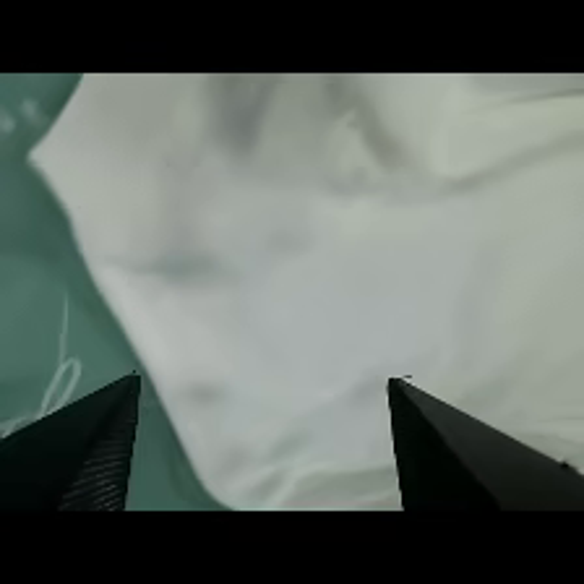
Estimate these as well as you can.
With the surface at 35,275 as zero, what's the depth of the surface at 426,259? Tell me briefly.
Roughly 41 mm farther from the camera.
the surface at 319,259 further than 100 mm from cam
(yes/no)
yes
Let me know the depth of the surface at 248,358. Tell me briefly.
234 mm, roughly.
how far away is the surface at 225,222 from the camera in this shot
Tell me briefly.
192 mm from the camera.
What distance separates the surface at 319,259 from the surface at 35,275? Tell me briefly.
Approximately 90 mm.
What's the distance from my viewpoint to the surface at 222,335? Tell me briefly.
Looks like 222 mm.
